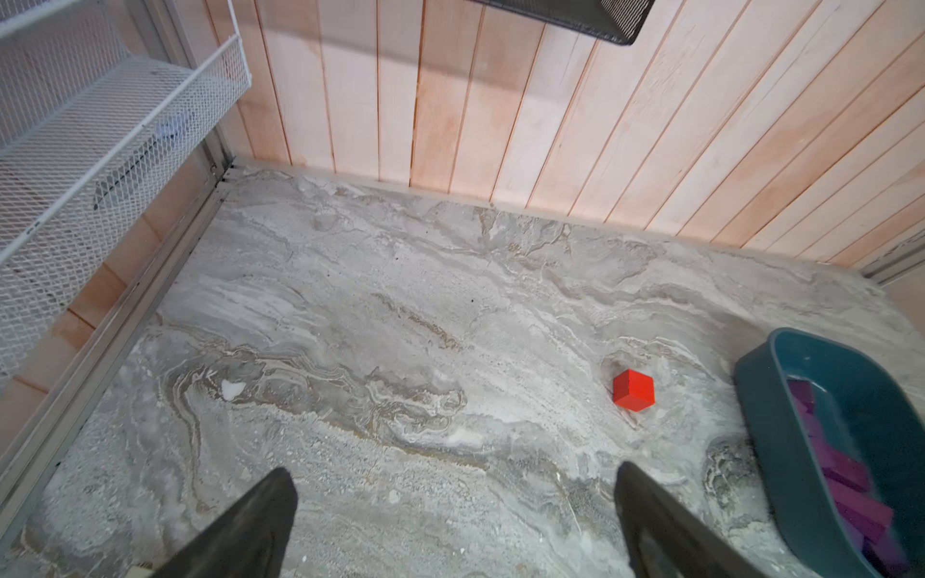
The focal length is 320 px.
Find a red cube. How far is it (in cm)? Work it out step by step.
Location: (633, 391)
Edge pixels: (634, 370), (634, 412)
Size in pixels = 412 - 370 = 42 px
Physical size ≈ 4.4 cm
Depth = focal length · physical size / size in pixels = 320 · 4.4 / 42 = 33.5 cm
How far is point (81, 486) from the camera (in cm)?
25.0
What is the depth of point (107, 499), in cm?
24.8
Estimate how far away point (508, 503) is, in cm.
29.2
